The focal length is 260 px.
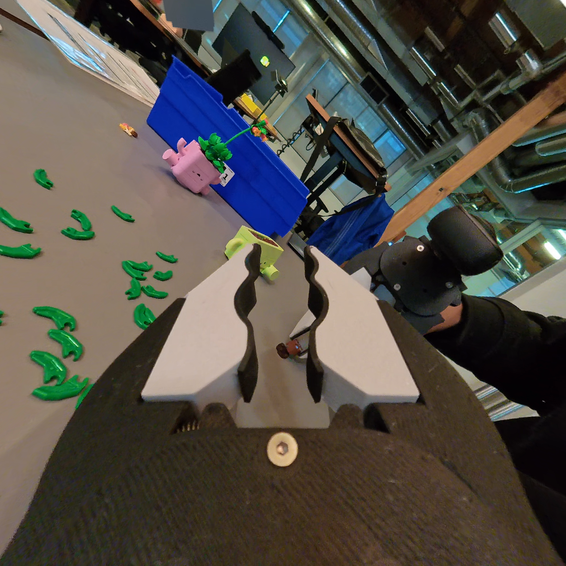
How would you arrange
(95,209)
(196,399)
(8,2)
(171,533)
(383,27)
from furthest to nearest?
(383,27)
(8,2)
(95,209)
(196,399)
(171,533)

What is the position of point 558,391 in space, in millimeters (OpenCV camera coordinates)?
(324, 126, 304)

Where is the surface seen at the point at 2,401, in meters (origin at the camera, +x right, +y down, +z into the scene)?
(-0.108, 0.045, 0.104)

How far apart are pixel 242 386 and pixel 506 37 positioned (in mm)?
3352

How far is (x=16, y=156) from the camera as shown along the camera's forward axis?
0.594 feet

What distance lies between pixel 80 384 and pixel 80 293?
56mm

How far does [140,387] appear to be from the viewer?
67 mm

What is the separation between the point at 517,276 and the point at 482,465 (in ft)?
17.837

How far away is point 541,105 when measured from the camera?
7.011ft

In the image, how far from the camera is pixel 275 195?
41.9 centimetres

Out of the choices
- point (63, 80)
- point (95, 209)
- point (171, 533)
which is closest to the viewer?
point (171, 533)

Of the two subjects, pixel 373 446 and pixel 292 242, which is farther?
pixel 292 242

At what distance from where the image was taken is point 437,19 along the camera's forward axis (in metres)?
3.249

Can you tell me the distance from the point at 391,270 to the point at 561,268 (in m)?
3.280

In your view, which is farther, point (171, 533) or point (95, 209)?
point (95, 209)

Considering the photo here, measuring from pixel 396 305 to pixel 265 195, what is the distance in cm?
28.1

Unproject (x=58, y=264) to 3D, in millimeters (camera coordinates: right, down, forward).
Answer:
(-132, -12, 154)

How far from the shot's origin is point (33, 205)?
167 mm

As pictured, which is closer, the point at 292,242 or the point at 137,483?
the point at 137,483

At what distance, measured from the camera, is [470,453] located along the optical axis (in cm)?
5.4

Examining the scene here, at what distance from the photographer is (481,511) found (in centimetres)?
4.4

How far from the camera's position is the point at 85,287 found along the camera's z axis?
6.20 inches
